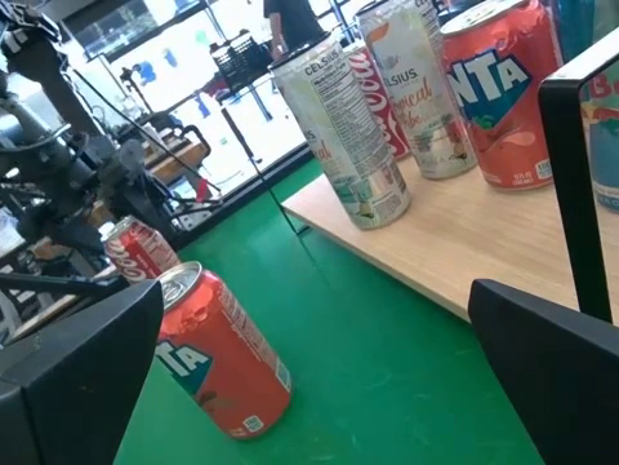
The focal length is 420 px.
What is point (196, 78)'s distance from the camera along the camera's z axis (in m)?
3.05

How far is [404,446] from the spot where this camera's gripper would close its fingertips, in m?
0.18

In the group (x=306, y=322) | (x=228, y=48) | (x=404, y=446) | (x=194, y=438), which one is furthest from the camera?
(x=228, y=48)

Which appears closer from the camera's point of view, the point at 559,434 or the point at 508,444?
the point at 559,434

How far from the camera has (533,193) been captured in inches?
11.82

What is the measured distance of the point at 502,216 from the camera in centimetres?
29.8

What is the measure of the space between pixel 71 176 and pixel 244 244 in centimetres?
23.8

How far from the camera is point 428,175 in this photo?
0.39 metres

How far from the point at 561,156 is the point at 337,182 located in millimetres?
240

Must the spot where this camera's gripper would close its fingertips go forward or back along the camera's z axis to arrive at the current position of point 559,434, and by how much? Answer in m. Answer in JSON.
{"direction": "back", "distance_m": 0.026}

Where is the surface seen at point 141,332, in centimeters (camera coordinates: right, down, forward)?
(-3.7, 2.2, 8.9)

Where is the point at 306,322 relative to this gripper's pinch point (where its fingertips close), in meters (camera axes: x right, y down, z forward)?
(-0.008, 0.063, 0.272)

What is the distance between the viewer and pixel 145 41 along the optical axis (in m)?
2.91

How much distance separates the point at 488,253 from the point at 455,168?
11.5 centimetres

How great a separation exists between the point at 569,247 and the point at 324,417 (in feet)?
0.69

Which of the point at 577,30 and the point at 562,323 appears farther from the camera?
the point at 577,30

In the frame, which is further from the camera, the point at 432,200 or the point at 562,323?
the point at 432,200

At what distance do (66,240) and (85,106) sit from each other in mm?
258

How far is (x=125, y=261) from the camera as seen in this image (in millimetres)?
458

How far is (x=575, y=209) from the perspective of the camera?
12.1 cm

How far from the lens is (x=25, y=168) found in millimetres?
406

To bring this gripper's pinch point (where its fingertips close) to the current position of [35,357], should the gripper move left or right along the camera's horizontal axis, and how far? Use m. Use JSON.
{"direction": "left", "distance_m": 0.047}

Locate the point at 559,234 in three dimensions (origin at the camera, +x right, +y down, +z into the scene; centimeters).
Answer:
(14.9, 0.1, 25.7)

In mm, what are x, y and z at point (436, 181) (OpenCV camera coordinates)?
(113, -45, 380)

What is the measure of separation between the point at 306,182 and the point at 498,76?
0.43m

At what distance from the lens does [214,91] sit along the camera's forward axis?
288.5 centimetres

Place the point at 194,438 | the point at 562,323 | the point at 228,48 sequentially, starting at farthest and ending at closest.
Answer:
the point at 228,48 → the point at 194,438 → the point at 562,323
